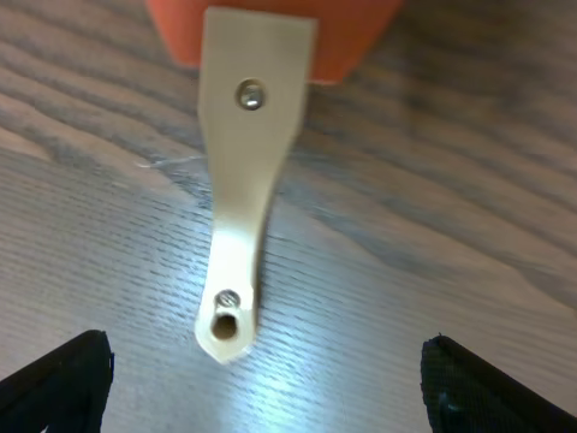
<question>how about the spot at (185, 278), is it farther than 7cm from the camera</question>
<answer>yep</answer>
<question>Given the spot at (561, 96) and the spot at (131, 261), return the one farther from the camera. Answer in a sentence.</question>
<answer>Comparing how far the spot at (561, 96) and the spot at (131, 261) are from the camera, the farther is the spot at (131, 261).</answer>
<question>how much behind the spot at (285, 42) is the spot at (29, 217)
Answer in a sentence.</question>
<answer>The spot at (29, 217) is more remote from the camera than the spot at (285, 42) by 3.7cm.</answer>
<question>Where along the depth axis is the spot at (192, 379), counting from the camera? Answer in a sentence.</question>
<answer>The picture puts the spot at (192, 379) at a depth of 18.1cm.</answer>
<question>please estimate depth for the spot at (122, 321)
Answer in a sentence.</question>
<answer>The estimated depth of the spot at (122, 321) from the camera is 17.2cm.</answer>
